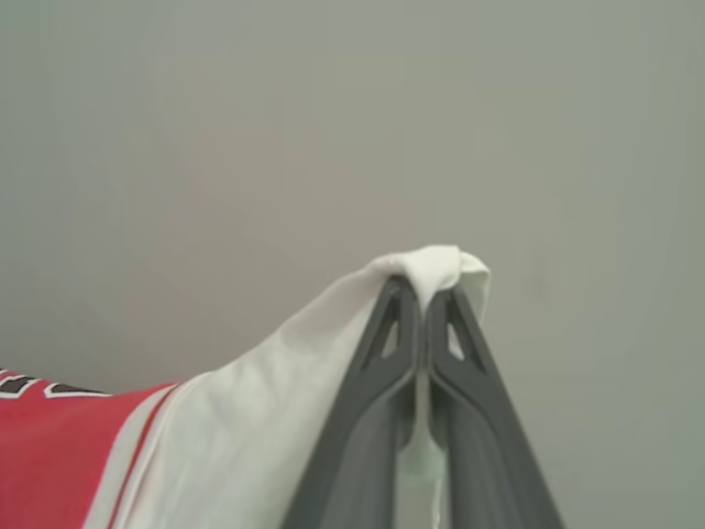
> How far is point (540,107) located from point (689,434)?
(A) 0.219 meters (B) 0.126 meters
A
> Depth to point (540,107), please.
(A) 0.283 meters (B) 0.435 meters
A
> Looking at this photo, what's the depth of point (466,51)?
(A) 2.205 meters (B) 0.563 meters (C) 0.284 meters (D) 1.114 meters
C
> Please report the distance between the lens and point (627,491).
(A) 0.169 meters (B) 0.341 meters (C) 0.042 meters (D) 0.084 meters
B
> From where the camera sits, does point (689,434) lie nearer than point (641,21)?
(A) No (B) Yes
A
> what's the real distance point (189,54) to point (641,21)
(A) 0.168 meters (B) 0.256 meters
B
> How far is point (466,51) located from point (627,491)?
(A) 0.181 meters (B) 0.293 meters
B
